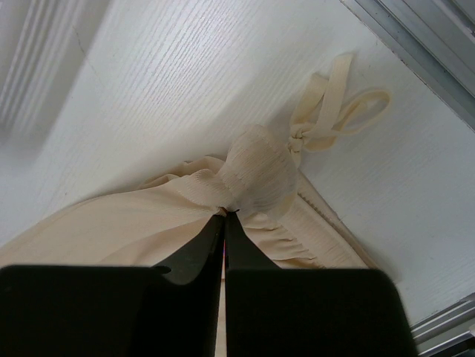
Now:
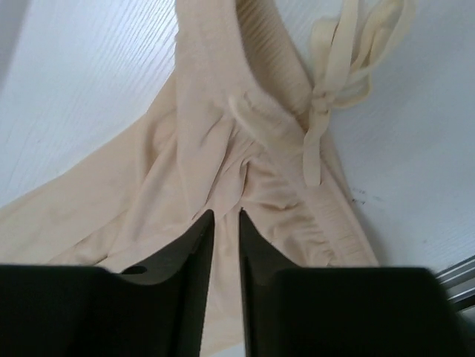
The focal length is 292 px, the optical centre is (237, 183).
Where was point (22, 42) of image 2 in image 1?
[63, 117]
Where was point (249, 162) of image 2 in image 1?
moved
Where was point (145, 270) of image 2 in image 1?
on the gripper
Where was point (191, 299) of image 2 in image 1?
on the gripper
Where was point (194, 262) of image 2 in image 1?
on the gripper
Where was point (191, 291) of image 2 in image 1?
on the gripper
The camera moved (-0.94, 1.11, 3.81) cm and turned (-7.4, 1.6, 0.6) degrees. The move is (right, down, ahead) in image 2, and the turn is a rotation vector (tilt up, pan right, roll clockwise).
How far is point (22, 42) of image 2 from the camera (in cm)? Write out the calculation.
In image 1: (63, 117)
Lens distortion: small
With the camera's turn undone = (63, 117) rotated by (7.4, -1.6, -0.6) degrees = (44, 76)
Disparity in y = 76 − 42 = 34 px
Pixels from centre = 76 − 183 = -107 px
Depth = (focal length × move down − pixels from centre × move ahead) ÷ disparity = (292 × 1.11 − (-107) × 3.81) ÷ 34 = (324.12 − (-407.67)) ÷ 34 = 731.79 ÷ 34 = 21.5 cm
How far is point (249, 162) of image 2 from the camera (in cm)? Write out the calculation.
In image 1: it moved, so can't triangulate
Estimated depth ≈ 23.2 cm
